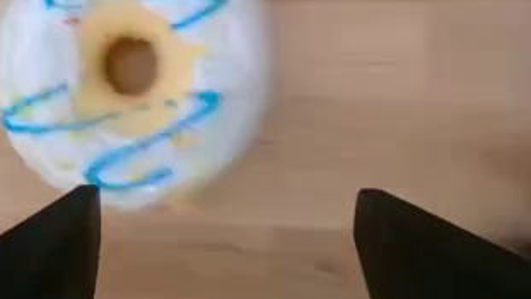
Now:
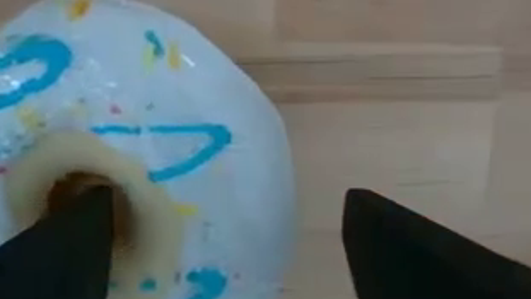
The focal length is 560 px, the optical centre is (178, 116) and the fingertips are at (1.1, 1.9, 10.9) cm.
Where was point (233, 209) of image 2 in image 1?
[225, 53]
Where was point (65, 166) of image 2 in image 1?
[116, 23]
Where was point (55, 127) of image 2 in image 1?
out of view
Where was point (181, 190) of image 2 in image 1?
[192, 35]
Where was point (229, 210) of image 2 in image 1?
[224, 49]
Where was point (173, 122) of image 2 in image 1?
out of view
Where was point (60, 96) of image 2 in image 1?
out of view
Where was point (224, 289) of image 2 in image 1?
[222, 104]
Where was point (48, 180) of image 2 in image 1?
[105, 31]
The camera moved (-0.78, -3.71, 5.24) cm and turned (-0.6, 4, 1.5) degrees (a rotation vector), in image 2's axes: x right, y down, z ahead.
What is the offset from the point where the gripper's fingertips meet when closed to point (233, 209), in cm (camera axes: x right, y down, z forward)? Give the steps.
Same point in image 1: (225, 53)
Lens distortion: small
With the camera's turn undone = (225, 53) rotated by (0.6, -4, -1.5) degrees = (184, 47)
Disparity in y = 47 - 209 = -162 px
Pixels from centre = 47 - 116 = -69 px
Depth = (focal length × move down - pixels from centre × move ahead) / disparity = (560 × (-3.71) - (-69) × 5.24) / (-162) = (-2077.6 - (-361.56)) / (-162) = -1716.04 / (-162) = 10.6 cm
Right of the camera = (x - centre x) × depth / focal length = (233 - 178) × 10.6 / 560 = 1.0 cm
Down from the camera = (y - centre y) × depth / focal length = (209 - 116) × 10.6 / 560 = 1.8 cm
From the fingertips = (right, down, depth) - fingertips = (1.0, 1.8, 10.6) - (1.1, 1.9, 10.9) = (-0.1, -0.1, -0.3) cm
Would closing now pinch that exact spot? yes
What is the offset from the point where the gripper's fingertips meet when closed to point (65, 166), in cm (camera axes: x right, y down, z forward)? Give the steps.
Same point in image 1: (116, 23)
Lens distortion: small
With the camera's turn undone = (116, 23) rotated by (0.6, -4, -1.5) degrees = (73, 18)
Disparity in y = 18 - 166 = -148 px
Pixels from centre = 18 - 116 = -98 px
Depth = (focal length × move down - pixels from centre × move ahead) / disparity = (560 × (-3.71) - (-98) × 5.24) / (-148) = (-2077.6 - (-513.52)) / (-148) = -1564.08 / (-148) = 10.6 cm
Right of the camera = (x - centre x) × depth / focal length = (65 - 178) × 10.6 / 560 = -2.1 cm
Down from the camera = (y - centre y) × depth / focal length = (166 - 116) × 10.6 / 560 = 0.9 cm
From the fingertips = (right, down, depth) - fingertips = (-2.1, 0.9, 10.6) - (1.1, 1.9, 10.9) = (-3.2, -1.0, -0.3) cm
Would closing now pinch that exact spot? maybe
